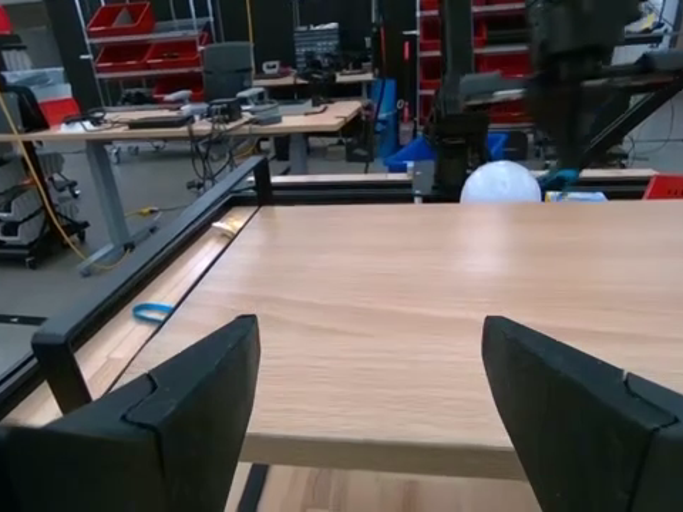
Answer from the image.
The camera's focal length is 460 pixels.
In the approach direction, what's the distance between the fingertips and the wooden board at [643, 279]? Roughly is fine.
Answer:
roughly 10 cm
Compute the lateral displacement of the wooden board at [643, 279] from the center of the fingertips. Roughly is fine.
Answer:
13 cm to the right
